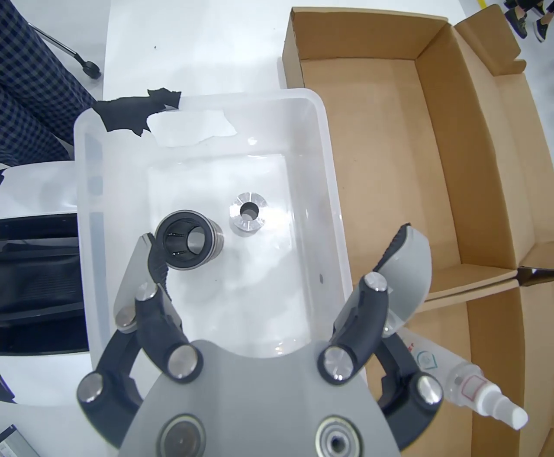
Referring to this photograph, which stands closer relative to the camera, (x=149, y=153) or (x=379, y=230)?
(x=149, y=153)

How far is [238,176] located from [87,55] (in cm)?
120.6

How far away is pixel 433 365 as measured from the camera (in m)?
0.176

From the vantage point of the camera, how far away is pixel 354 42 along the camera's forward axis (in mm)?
249

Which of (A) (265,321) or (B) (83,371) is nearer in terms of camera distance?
(A) (265,321)

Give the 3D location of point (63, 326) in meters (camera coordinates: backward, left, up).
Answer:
(-0.508, 0.534, -0.276)

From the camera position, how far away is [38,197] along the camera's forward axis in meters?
0.444

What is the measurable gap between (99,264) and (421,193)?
0.357m

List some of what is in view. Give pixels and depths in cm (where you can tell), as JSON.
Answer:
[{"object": "small silver collar", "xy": [247, 210], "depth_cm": 20.9}, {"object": "black cylindrical bearing", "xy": [189, 239], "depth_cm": 24.2}, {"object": "clear plastic bin", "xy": [329, 182]}]

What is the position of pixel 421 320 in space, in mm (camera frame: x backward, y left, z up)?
(-248, -197, -125)

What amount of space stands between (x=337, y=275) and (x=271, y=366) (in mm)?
118

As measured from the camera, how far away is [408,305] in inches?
3.24

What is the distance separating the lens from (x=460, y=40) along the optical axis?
0.743 ft

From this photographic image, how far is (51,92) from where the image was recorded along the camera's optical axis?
1.521ft

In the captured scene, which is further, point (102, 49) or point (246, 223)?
point (102, 49)

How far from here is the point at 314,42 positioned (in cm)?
24.4

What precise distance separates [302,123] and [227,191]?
115 millimetres

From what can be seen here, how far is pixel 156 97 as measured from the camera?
0.491 feet
